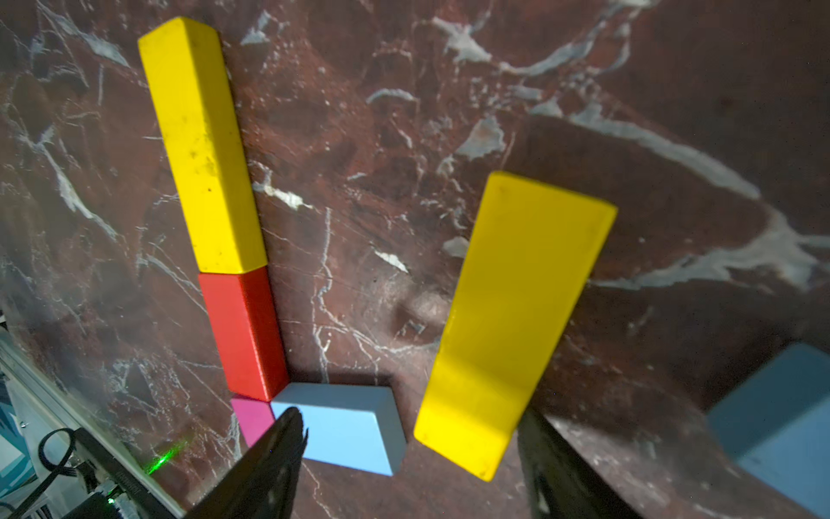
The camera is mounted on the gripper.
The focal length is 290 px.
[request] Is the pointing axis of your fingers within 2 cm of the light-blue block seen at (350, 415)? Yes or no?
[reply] No
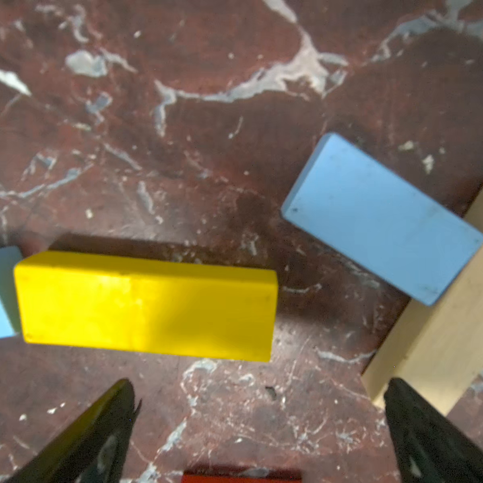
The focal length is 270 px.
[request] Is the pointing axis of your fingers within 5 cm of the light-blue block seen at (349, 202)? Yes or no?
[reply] No
